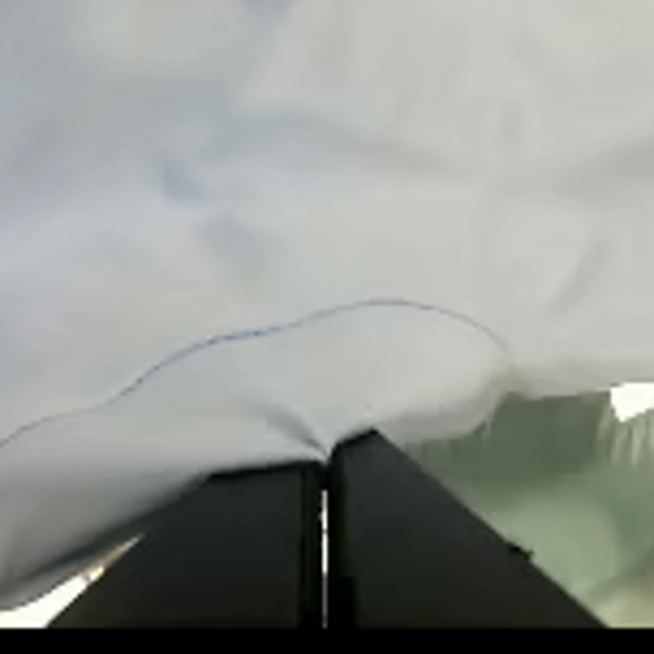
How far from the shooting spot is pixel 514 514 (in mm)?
457

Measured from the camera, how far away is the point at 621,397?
0.503 metres

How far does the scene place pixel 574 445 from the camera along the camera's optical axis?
1.575 feet

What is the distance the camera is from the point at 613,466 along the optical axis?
1.674 feet

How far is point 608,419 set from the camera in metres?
0.498

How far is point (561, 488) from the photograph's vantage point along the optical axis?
48.0cm

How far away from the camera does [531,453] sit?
1.501ft

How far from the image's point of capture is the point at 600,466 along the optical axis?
0.500 metres

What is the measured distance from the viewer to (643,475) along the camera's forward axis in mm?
533

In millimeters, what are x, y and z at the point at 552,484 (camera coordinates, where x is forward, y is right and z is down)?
(475, 103, 72)
